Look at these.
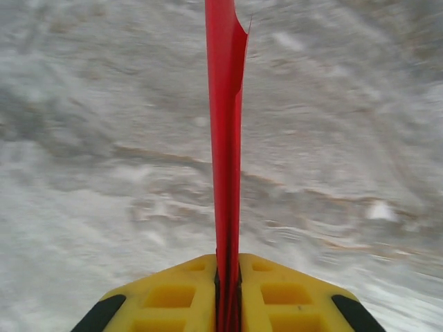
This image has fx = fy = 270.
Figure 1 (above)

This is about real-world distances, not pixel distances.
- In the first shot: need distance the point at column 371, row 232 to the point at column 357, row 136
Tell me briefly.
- They're about 8.6 cm apart.
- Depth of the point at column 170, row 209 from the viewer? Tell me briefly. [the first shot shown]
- Approximately 25.1 cm.
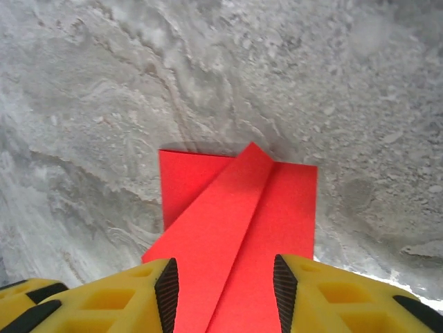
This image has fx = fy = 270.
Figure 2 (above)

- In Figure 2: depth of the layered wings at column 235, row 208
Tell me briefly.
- 13.1 cm or so.
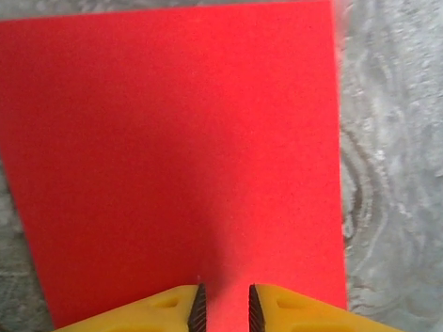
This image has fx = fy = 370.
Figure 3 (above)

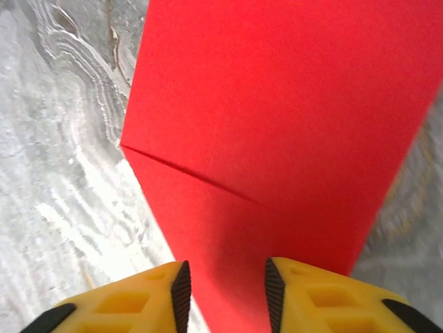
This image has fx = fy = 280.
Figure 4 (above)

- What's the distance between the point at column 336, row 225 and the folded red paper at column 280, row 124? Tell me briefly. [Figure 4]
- Best guess: 3.8 cm.
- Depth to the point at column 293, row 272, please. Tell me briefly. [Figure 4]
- The point at column 293, row 272 sits about 7.8 cm away.
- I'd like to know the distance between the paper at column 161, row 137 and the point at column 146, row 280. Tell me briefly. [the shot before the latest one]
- My estimate is 3.2 cm.
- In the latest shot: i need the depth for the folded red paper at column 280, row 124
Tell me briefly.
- Its depth is about 9.0 cm.
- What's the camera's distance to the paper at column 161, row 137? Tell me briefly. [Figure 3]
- It's roughly 7.6 cm from the lens.
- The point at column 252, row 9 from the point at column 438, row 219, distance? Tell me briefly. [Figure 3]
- Just about 15.9 cm.
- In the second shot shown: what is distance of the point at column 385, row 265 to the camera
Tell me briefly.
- Somewhere near 9.9 cm.
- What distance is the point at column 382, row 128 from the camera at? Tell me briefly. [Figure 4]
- I'd estimate 8.2 cm.
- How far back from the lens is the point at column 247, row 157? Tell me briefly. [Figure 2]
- It's 12.3 cm away.
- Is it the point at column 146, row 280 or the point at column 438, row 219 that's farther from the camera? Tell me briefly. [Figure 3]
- The point at column 438, row 219, I'd say.
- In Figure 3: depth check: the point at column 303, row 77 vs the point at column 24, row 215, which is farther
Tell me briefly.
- That's the point at column 303, row 77.
